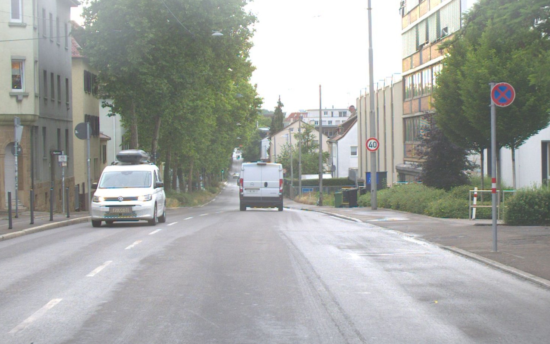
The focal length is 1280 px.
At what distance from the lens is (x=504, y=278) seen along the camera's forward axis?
18.2 m

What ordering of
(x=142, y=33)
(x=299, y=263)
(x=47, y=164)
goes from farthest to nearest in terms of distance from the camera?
(x=47, y=164), (x=142, y=33), (x=299, y=263)

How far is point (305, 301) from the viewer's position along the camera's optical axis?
1474cm

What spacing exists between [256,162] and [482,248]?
35.1 m

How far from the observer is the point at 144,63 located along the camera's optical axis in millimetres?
59814

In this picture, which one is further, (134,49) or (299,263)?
(134,49)

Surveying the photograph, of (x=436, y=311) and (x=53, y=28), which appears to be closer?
(x=436, y=311)

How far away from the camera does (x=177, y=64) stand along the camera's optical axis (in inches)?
2384

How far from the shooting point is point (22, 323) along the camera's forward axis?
12871 millimetres

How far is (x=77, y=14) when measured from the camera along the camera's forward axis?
7572 cm

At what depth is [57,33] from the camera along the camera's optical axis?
67.8 m

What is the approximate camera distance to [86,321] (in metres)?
12.9

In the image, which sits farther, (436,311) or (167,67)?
(167,67)

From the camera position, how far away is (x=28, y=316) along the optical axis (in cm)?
1371

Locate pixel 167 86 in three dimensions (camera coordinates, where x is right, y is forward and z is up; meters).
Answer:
(-5.07, 60.56, 4.00)

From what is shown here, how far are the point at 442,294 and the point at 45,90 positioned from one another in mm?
46831

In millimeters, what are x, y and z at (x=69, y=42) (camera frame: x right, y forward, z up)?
(-11485, 71577, 7192)

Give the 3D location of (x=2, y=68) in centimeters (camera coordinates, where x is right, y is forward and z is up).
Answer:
(-1264, 5937, 476)

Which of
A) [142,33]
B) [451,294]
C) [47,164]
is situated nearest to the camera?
[451,294]

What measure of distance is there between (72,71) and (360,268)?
5555cm

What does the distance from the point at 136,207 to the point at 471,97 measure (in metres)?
14.2

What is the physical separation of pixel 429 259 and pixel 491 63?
73.2ft

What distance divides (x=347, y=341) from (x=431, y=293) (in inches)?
179
